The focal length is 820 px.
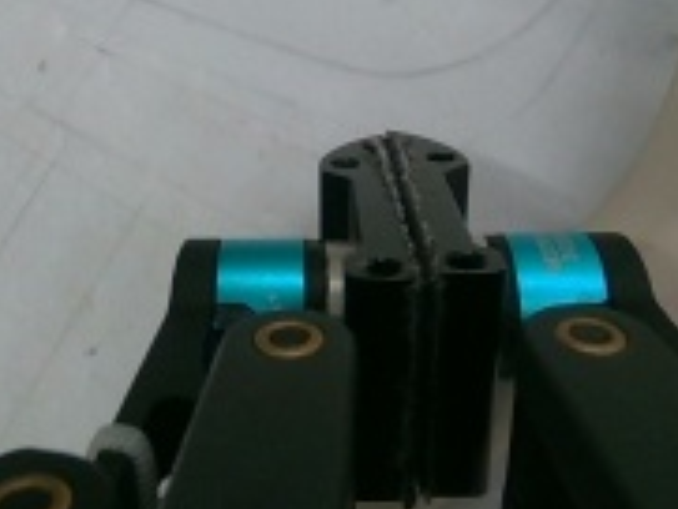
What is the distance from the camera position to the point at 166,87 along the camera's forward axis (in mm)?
127

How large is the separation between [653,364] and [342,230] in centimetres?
4.1

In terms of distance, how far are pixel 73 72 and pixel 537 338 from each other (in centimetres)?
9.6

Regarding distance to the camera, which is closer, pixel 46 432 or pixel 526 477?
pixel 526 477

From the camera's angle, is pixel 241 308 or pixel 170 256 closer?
pixel 241 308

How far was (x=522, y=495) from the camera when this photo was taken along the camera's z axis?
0.08m

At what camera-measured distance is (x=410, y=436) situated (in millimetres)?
81

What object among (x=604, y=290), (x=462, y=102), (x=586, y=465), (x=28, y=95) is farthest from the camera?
(x=28, y=95)

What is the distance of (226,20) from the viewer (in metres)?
0.13

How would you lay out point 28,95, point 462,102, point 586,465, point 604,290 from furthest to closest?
point 28,95 > point 462,102 > point 604,290 > point 586,465

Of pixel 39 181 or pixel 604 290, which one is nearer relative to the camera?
pixel 604 290

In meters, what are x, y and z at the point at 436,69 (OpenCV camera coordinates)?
(0.014, -0.026, 0.114)

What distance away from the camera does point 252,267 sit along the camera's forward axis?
8.6 centimetres

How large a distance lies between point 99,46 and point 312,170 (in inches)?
1.83

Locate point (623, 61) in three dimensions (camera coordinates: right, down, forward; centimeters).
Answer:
(3.7, -2.5, 10.6)

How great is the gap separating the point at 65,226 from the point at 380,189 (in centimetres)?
6.0

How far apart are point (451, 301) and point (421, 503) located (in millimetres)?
32

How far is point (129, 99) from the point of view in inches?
5.06

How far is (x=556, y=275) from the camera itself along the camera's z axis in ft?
0.27

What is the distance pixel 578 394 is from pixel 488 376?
0.01m

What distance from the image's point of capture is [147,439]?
0.07 m

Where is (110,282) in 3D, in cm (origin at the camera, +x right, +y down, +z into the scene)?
(-3.4, 0.4, 12.2)

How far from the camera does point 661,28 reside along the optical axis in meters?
0.11
